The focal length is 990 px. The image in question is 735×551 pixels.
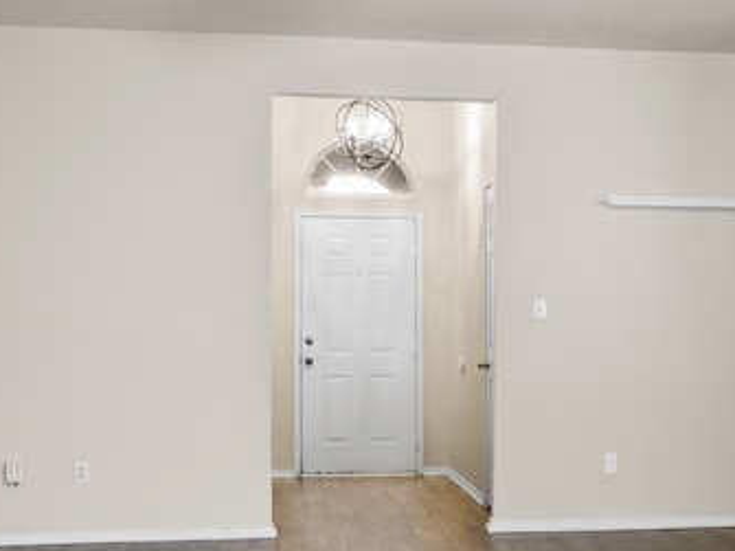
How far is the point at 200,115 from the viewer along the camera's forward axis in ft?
18.3

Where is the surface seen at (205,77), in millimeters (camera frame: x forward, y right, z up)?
(5579, -873, 1068)

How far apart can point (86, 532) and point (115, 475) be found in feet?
1.10

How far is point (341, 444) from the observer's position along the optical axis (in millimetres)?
7949

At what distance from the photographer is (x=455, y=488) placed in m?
7.15

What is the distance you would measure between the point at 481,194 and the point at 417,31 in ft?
5.15

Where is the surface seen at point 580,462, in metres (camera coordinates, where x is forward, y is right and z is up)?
(5.54, 1.22, -1.07)

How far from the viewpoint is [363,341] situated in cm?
801

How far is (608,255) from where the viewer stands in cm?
564

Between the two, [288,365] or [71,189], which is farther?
[288,365]

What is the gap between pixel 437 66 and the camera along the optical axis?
5636mm

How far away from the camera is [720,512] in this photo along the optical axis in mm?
5547

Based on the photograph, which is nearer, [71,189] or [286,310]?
[71,189]

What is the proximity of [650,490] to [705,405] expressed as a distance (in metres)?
0.60

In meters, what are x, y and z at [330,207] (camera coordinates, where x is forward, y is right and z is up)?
(8.00, -0.29, 0.54)

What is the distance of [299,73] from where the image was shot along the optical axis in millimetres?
5593

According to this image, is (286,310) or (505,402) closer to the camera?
(505,402)

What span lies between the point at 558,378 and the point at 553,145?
134 cm

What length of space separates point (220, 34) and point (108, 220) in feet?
3.88

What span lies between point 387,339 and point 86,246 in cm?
309

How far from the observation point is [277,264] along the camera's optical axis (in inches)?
315
